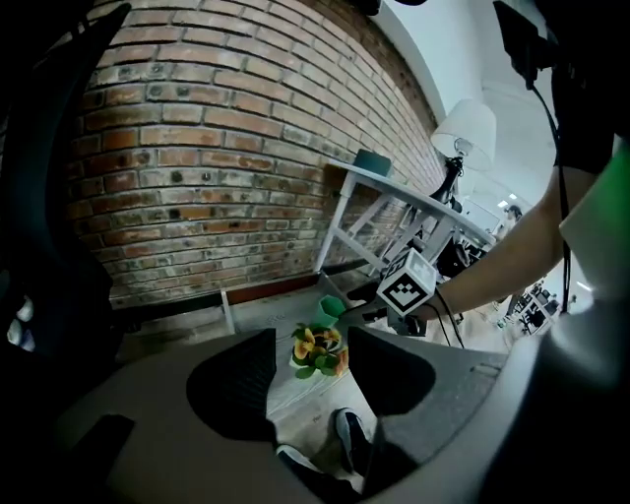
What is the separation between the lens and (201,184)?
14.35 inches

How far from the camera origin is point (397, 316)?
0.764 ft

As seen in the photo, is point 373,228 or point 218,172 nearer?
point 218,172

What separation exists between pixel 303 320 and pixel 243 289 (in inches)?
7.31

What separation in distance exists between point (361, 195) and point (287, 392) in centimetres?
93.1

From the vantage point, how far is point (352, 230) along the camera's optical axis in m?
0.558

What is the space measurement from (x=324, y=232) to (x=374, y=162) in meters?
0.447

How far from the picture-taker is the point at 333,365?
206mm

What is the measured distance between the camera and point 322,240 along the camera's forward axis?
2.859 ft

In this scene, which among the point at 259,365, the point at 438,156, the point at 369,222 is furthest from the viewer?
the point at 438,156

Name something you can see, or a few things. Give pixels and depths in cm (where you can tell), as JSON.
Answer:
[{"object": "white-shaded lamp", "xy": [467, 130]}, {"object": "green hexagonal cup", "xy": [331, 309], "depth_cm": 39.2}]

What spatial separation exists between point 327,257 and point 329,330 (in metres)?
0.767

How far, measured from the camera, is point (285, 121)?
387mm

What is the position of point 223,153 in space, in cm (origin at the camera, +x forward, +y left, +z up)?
(35.1, 26.9, 29.8)

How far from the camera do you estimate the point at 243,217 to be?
51.4 cm

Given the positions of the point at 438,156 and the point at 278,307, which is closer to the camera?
the point at 278,307

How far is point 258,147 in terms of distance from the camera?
0.397 meters

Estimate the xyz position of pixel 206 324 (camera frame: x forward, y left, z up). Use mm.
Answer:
(580, 518, -336)
